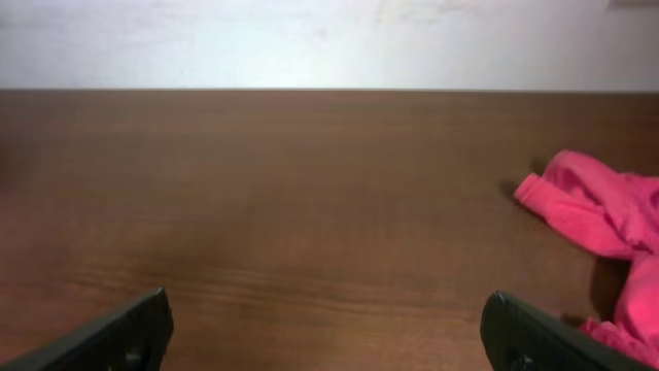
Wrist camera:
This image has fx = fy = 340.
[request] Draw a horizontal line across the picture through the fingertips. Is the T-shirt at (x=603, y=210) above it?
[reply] Yes.
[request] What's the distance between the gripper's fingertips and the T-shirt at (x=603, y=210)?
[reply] 37.7 cm.
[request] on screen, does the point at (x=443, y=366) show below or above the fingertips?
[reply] Below.
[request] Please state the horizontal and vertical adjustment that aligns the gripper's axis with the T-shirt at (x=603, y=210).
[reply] 28.4 cm to the right, 9.5 cm down.
